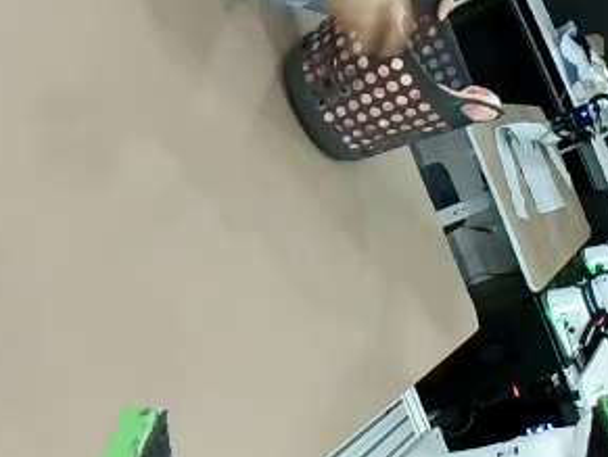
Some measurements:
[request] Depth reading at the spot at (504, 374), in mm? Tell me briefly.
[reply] Roughly 2187 mm.
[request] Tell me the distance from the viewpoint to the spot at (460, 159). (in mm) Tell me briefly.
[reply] Close to 2928 mm.
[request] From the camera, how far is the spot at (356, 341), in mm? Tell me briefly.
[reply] Its depth is about 932 mm.
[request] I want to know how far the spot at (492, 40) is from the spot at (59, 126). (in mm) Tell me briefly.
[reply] About 4359 mm, straight-line.
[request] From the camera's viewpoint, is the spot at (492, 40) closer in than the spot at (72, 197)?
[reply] No.
